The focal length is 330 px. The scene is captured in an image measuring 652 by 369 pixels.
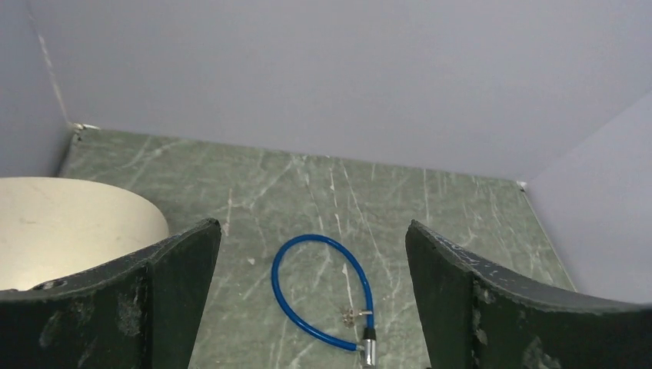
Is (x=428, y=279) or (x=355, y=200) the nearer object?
(x=428, y=279)

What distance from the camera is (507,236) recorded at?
2.767ft

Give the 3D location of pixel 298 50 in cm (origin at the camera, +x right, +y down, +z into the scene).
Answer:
(-4.7, -24.1, 58.5)

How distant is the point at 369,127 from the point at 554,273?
593mm

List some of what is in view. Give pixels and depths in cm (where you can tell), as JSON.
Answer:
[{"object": "small key", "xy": [351, 315], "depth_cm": 59.3}, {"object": "blue cable lock", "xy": [319, 288]}]

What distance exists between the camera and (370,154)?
824 millimetres

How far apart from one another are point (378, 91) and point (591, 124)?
0.586 m

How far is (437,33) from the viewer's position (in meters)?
0.589

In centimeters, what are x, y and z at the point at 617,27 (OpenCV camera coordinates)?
(55.1, -30.0, 61.9)

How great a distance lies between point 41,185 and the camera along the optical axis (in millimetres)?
311

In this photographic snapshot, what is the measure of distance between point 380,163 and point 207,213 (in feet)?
1.456

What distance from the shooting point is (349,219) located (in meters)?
0.716

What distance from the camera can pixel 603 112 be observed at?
2.614ft

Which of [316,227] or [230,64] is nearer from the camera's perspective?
[230,64]

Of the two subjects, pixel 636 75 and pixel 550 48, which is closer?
pixel 550 48

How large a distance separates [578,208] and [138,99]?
1075 millimetres

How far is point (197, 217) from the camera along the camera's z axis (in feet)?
2.000

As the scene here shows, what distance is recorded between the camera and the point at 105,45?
538 millimetres
